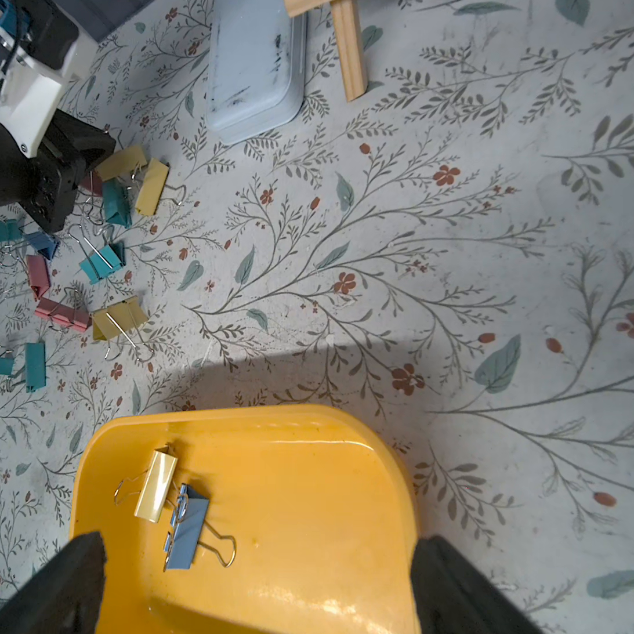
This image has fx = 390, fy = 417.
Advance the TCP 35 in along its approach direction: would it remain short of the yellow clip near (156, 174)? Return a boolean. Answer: False
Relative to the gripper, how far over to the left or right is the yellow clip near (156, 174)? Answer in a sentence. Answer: Lining my fingers up with the yellow clip near (156, 174) takes a sideways move of 112 mm left.
